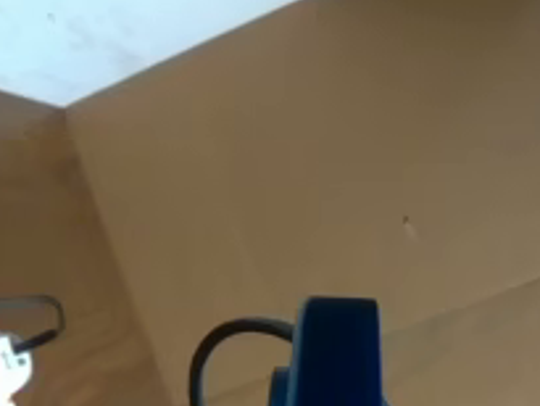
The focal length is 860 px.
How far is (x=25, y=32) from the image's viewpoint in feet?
2.801

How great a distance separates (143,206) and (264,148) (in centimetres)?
17.2

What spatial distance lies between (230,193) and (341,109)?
169mm

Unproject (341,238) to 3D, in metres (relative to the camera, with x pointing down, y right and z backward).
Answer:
(0.044, 0.086, -1.021)

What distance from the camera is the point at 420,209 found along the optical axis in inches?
39.22

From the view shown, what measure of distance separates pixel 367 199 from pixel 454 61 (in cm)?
18.6

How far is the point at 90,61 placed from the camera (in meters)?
1.003

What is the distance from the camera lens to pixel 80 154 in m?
1.114

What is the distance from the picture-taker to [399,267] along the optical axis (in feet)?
3.288

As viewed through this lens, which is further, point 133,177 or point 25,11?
point 133,177

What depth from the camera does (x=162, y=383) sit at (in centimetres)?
108.2

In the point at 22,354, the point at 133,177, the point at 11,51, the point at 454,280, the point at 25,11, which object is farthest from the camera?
the point at 133,177

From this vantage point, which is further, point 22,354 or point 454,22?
point 454,22

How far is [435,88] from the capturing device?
0.994 meters

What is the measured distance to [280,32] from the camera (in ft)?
3.434

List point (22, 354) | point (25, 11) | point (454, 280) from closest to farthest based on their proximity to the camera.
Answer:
1. point (22, 354)
2. point (25, 11)
3. point (454, 280)

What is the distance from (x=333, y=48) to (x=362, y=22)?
0.148 ft

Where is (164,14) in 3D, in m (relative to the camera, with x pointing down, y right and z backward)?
(-0.198, -0.110, -0.939)

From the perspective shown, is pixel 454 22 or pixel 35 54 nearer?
pixel 35 54

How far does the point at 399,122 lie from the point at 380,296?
20.5 centimetres

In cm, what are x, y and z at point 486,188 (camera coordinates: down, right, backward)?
(-1.6, 24.9, -97.6)

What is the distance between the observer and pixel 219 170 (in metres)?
1.063

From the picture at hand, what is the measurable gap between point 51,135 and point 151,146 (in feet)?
0.393
